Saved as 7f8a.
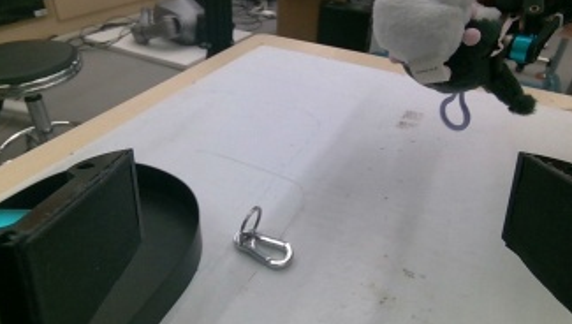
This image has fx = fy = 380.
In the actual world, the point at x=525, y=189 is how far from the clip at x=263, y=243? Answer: 23.0 cm
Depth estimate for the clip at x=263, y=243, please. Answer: 29.9 cm
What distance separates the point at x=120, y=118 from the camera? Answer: 47.8 cm
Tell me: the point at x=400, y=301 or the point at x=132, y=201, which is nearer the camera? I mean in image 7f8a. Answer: the point at x=132, y=201
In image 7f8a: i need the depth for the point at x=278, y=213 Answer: 33.0 cm
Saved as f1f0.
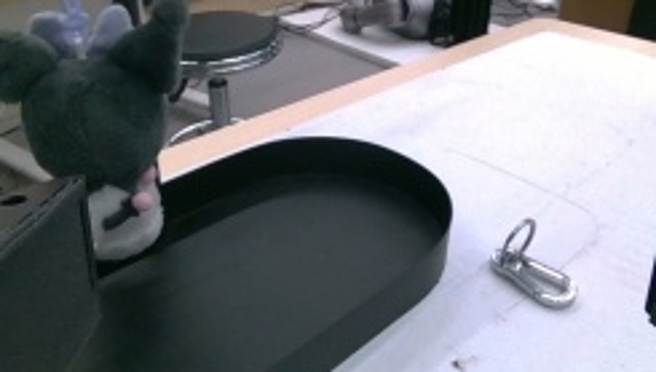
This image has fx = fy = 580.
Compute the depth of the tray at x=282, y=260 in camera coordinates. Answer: 33.7 cm
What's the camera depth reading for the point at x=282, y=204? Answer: 38.2 cm
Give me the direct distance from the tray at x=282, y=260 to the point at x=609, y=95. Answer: 36.9 cm
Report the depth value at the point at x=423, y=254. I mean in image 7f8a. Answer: 30.2 cm
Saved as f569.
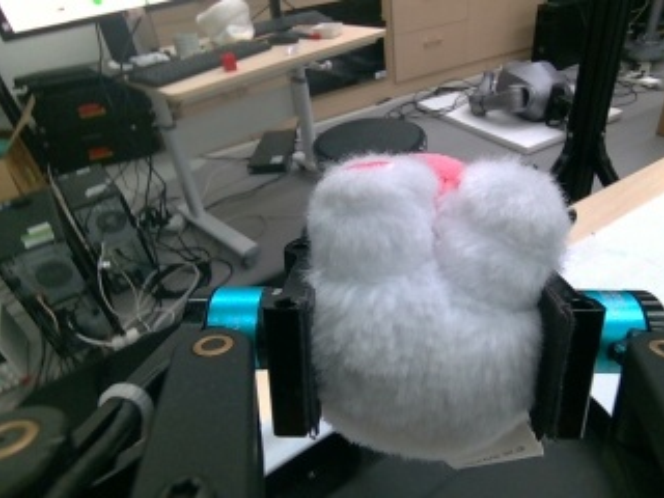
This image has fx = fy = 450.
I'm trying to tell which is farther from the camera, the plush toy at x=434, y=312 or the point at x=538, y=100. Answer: the point at x=538, y=100
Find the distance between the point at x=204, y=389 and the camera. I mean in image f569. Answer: 6.3 cm
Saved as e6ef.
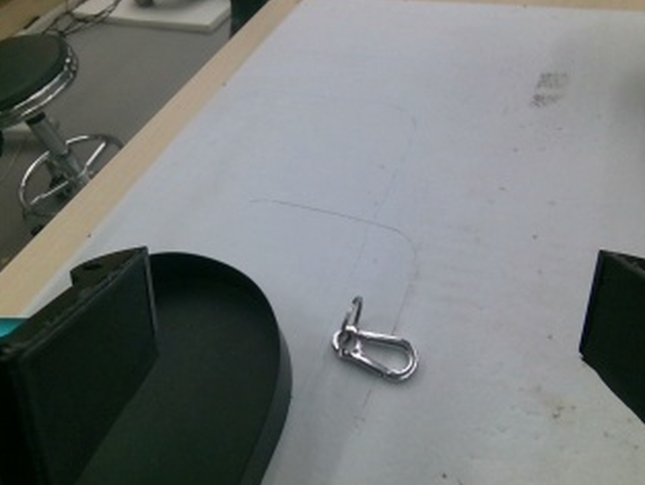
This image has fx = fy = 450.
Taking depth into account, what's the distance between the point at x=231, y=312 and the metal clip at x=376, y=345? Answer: 9.1 cm
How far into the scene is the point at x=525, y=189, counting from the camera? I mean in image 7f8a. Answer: 9.0 cm
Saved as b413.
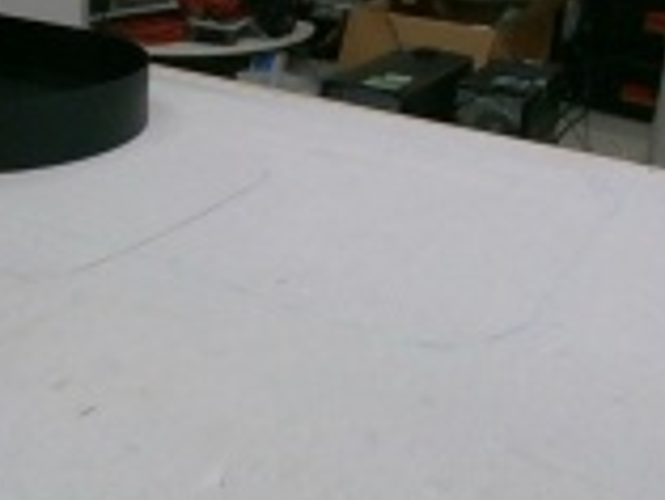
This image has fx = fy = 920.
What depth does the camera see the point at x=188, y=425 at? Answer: 22.3 cm
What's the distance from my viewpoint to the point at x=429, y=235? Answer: 33.4 cm
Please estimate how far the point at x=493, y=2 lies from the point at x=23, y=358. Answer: 270.7 cm
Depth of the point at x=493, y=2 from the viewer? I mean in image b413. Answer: 277.5 cm
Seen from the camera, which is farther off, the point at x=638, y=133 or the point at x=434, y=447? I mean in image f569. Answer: the point at x=638, y=133
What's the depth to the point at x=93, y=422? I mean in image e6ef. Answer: 6.7 cm
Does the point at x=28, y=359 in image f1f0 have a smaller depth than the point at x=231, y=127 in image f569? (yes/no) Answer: yes
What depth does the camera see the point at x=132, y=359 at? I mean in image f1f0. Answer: 27.4 cm
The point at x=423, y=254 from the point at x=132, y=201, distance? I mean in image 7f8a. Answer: 26.5 cm
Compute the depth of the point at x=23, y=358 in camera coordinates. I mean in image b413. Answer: 24.6 cm
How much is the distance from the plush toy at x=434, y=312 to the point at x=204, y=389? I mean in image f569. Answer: 3.8 cm
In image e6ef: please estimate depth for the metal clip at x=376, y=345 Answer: 24.9 cm
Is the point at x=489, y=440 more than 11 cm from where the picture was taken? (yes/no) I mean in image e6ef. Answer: yes
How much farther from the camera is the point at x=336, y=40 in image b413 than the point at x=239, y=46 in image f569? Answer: 166.1 cm
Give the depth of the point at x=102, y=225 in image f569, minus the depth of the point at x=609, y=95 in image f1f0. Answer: 89.1 cm
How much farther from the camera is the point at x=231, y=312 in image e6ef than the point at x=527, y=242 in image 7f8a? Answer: 18.6 cm
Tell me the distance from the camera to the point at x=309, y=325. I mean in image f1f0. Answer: 29.5 cm
